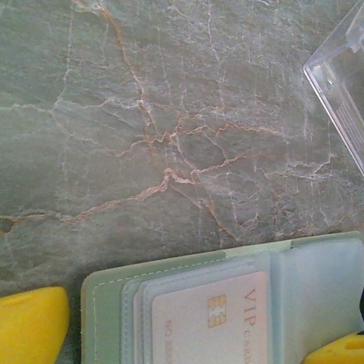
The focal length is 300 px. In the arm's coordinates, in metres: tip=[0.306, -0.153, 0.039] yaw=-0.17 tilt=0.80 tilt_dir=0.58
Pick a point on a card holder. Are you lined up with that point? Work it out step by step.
Card holder: at (108, 295)
Going straight down, the gripper lands at: (180, 279)
Gap right in the image ≈ -0.027 m
Gap up in the image ≈ -0.002 m
Image right, in the arm's axes = (cos(yaw), sin(yaw)) = (cos(-0.17), sin(-0.17)) = (0.986, -0.169)
Image up, in the arm's axes = (-sin(yaw), cos(yaw)) = (0.169, 0.986)
Move = gap right × image right + gap up × image up = -0.027 × (0.986, -0.169) + (-0.002) × (0.169, 0.986) = (-0.027, 0.003) m
New position = tip + move = (0.306, -0.153) + (-0.027, 0.003) = (0.279, -0.150) m
Distance to move = √((-0.027)² + 0.003²) = 0.027 m
Lined up (within 0.02 m)? 0.027 ≥ 0.02, so no
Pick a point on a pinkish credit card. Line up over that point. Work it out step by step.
Pinkish credit card: at (214, 318)
Going straight down, the gripper lands at: (180, 279)
Gap right in the image ≈ 0.014 m
Gap up in the image ≈ -0.018 m
Image right, in the arm's axes = (cos(yaw), sin(yaw)) = (cos(-0.17), sin(-0.17)) = (0.986, -0.169)
Image up, in the arm's axes = (-sin(yaw), cos(yaw)) = (0.169, 0.986)
Move = gap right × image right + gap up × image up = 0.014 × (0.986, -0.169) + (-0.018) × (0.169, 0.986) = (0.011, -0.020) m
New position = tip + move = (0.306, -0.153) + (0.011, -0.020) = (0.317, -0.173) m
Distance to move = √(0.011² + (-0.020)²) = 0.023 m
Lined up before moving (within 0.02 m)? 0.023 ≥ 0.02, so no
